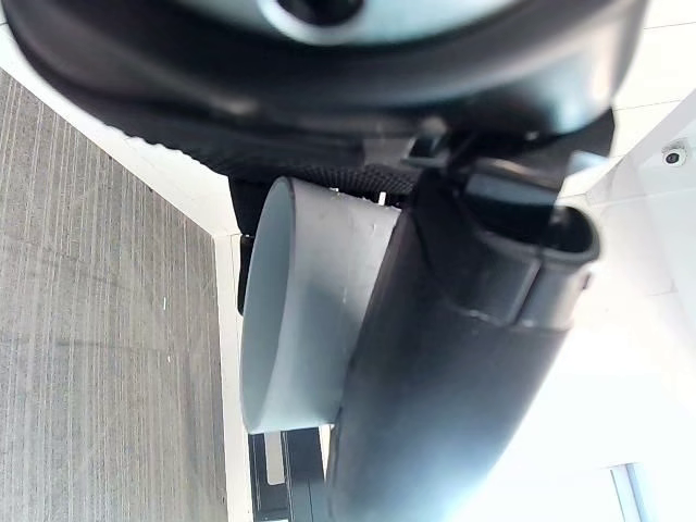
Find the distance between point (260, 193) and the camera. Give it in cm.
12.3cm

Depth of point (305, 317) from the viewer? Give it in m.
0.081m

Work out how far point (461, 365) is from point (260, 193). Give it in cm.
9.6cm

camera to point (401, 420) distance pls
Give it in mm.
62mm

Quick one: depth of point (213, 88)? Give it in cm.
4.4cm

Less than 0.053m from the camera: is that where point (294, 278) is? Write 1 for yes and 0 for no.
0

